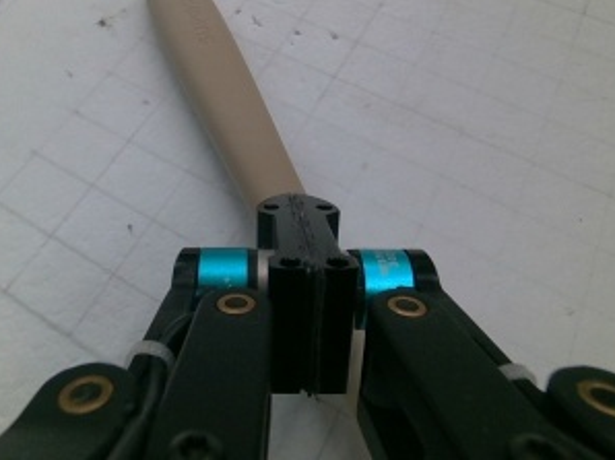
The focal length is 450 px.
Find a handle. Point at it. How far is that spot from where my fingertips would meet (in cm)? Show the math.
Where the fingertips would meet: pixel (288, 242), depth ~ 11.4 cm
Handle: pixel (215, 75), depth ~ 14.1 cm
Ahead = object depth - fingertip depth = 14.1 - 11.4 = 2.7 cm
Right of the fingertips ~ -2.0 cm
Down from the fingertips ~ -5.1 cm
Distance = sqrt(ahead**2 + right**2 + down**2) = sqrt(2.7**2 + (-2.0)**2 + (-5.1)**2) = 6.1 cm
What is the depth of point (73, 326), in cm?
12.2
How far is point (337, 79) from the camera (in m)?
0.161
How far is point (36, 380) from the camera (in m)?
0.116
